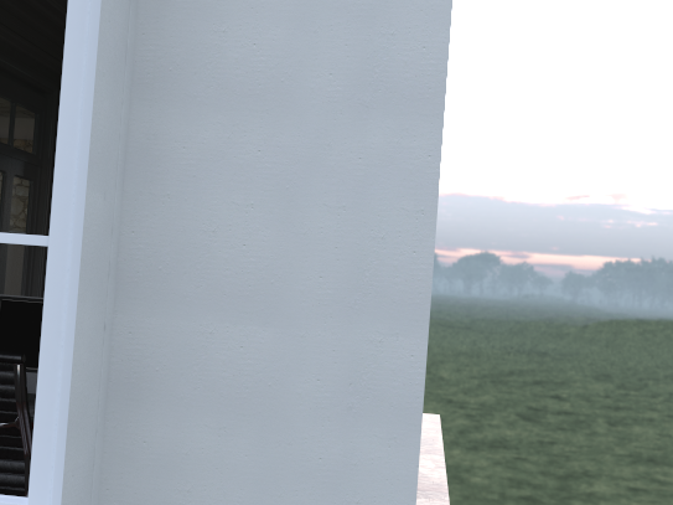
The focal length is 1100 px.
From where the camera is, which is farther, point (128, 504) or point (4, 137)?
point (4, 137)

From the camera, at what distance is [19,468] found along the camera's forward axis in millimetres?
4154

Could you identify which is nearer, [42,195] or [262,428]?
[262,428]

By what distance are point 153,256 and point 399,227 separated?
1.81 feet

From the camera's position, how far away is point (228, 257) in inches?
95.1

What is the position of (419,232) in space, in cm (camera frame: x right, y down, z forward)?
(18, -4, 239)

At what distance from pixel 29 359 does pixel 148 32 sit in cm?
260

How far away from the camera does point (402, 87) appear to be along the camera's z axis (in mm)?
2401

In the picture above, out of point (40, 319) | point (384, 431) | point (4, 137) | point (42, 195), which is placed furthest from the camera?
point (42, 195)

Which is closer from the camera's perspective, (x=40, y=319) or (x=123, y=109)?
(x=123, y=109)

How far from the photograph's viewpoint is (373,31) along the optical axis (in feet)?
7.91

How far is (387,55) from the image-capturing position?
2.41 m

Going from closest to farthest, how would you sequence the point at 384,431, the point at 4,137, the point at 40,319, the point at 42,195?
the point at 384,431 → the point at 40,319 → the point at 4,137 → the point at 42,195

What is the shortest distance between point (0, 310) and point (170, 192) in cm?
259

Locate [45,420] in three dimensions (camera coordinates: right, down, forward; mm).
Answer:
(-620, 356, 2312)

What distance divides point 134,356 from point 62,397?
20cm

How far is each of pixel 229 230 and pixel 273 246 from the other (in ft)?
0.34

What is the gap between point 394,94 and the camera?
2.40 metres

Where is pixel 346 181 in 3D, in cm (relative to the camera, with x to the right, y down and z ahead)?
(2, -15, 240)

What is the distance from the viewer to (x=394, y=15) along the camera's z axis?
2.41 m

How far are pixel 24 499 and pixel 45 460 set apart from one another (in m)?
0.10

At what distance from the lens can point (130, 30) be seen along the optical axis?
2415 millimetres

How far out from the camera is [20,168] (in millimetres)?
7575
